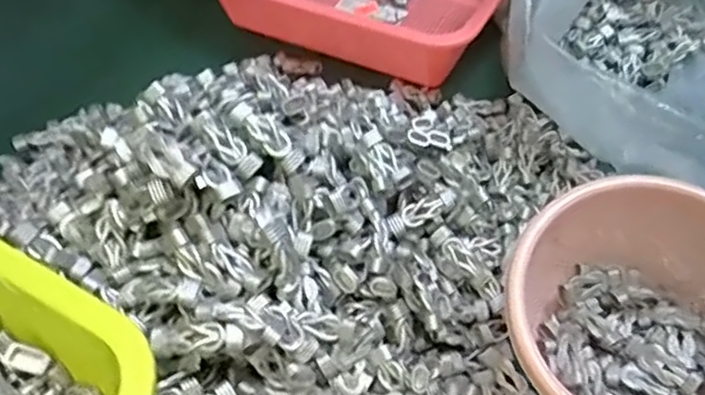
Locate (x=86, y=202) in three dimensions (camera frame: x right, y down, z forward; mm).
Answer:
(-142, 3, 363)

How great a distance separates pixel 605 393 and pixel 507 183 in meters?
0.169

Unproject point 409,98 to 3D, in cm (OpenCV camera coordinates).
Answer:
(4.8, -8.3, 54.8)

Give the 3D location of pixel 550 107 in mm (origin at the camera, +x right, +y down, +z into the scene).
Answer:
(137, -62, 442)

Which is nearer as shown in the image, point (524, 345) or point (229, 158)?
point (524, 345)

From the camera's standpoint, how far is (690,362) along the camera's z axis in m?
0.354

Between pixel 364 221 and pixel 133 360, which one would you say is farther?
pixel 364 221

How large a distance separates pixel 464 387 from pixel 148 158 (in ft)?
0.702

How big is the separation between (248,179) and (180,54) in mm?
276

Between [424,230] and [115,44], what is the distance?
35.2 centimetres

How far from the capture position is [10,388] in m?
0.294

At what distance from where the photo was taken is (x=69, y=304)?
0.266m

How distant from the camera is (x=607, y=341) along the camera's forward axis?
366 millimetres

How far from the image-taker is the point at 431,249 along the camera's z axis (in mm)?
415

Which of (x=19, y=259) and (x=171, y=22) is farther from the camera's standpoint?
(x=171, y=22)

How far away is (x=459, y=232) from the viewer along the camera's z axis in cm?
42.2

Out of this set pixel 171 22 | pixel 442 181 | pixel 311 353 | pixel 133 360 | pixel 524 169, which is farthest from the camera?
pixel 171 22

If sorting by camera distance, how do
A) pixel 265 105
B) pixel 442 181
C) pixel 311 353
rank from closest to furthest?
pixel 311 353 < pixel 265 105 < pixel 442 181

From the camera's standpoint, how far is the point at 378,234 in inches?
14.81

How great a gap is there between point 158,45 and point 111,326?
1.310ft

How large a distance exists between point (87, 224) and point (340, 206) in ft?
0.453

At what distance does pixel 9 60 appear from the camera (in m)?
0.605

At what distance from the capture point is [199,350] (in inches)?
12.94
